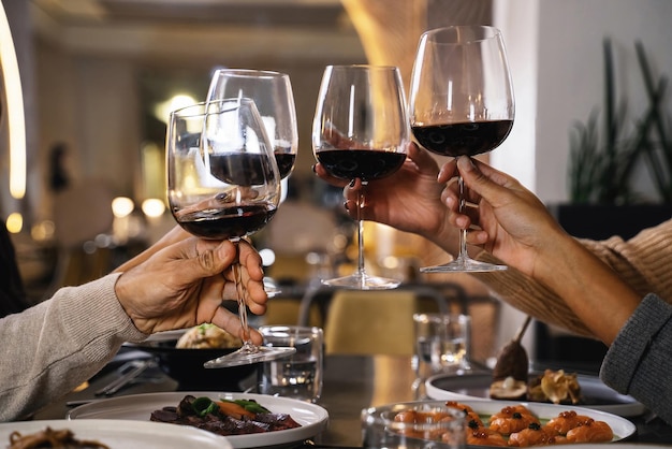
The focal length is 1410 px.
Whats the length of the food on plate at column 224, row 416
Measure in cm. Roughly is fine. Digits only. 14
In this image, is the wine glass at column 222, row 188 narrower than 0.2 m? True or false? true
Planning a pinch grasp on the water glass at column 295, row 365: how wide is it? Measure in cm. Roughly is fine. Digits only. 8
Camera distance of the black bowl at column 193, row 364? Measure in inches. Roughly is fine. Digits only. 62
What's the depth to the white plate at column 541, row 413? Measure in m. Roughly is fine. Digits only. 1.42
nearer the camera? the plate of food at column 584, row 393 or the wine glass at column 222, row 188 wine glass
